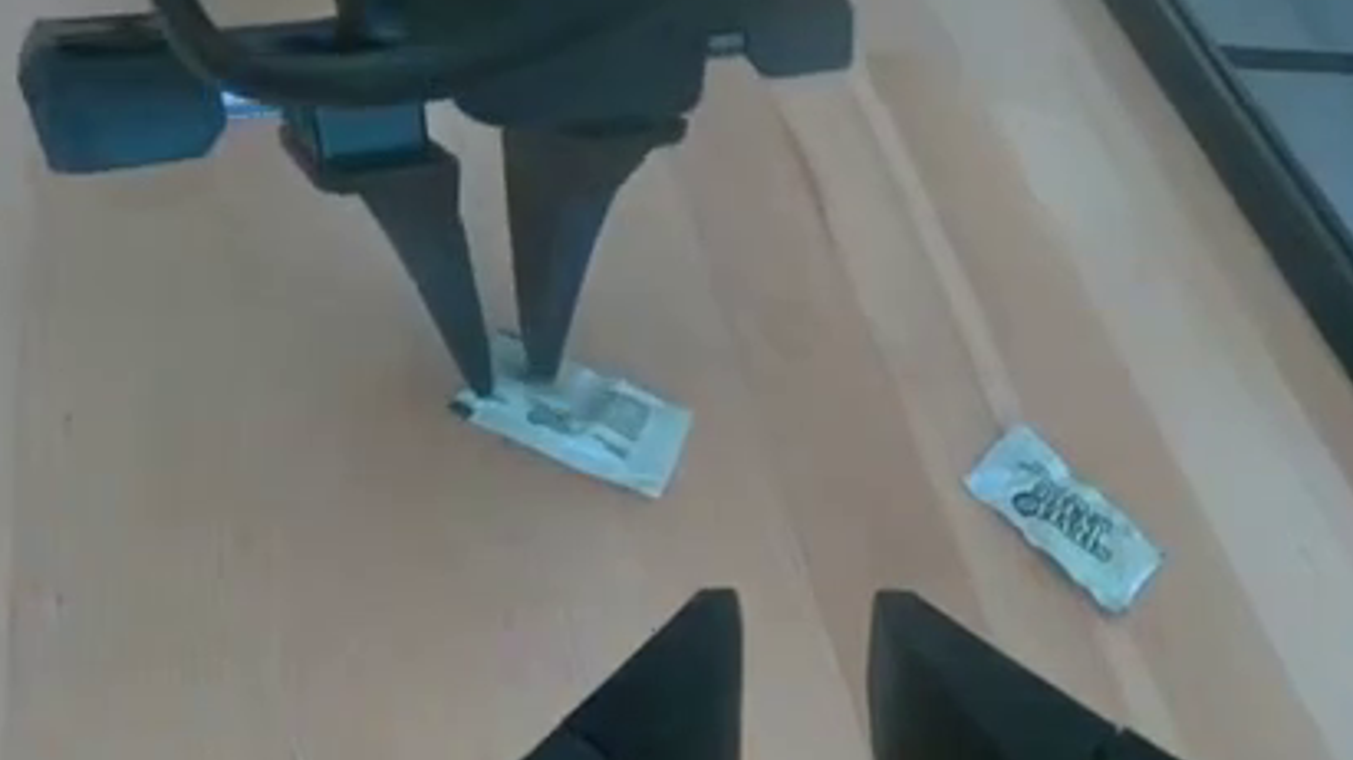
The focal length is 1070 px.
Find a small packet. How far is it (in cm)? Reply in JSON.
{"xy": [1071, 521], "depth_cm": 32.2}
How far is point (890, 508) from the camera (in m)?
0.309
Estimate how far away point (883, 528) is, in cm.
30.5
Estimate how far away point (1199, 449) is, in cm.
35.5
